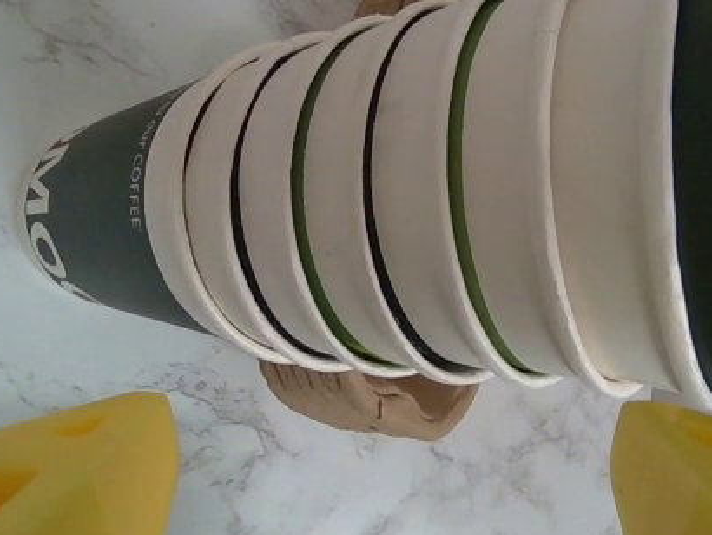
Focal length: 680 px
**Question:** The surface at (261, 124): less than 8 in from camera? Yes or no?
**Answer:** Yes

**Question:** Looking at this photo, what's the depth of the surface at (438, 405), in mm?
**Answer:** About 299 mm.

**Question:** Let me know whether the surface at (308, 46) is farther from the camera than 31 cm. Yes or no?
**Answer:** No

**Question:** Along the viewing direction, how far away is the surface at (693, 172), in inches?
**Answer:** About 3.7 in from the camera.

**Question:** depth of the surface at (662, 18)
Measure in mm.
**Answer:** Looks like 95 mm.

